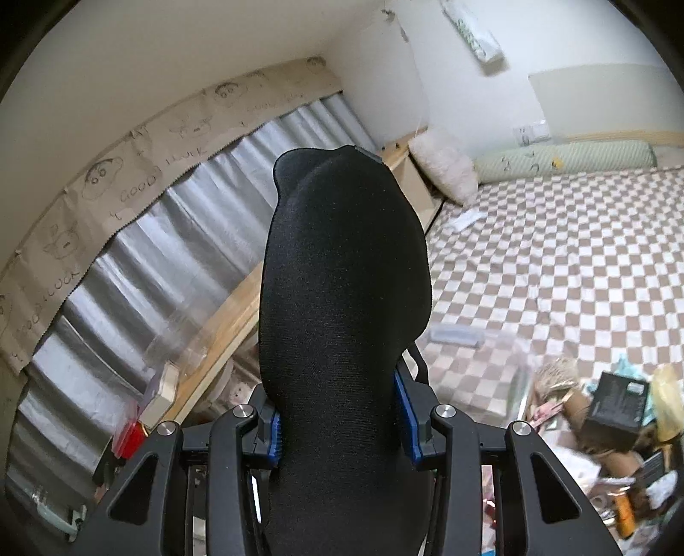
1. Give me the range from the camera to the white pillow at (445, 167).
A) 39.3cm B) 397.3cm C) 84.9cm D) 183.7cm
C)
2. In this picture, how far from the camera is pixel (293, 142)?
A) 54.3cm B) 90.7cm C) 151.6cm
B)
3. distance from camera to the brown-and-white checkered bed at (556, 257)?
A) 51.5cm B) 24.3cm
A)
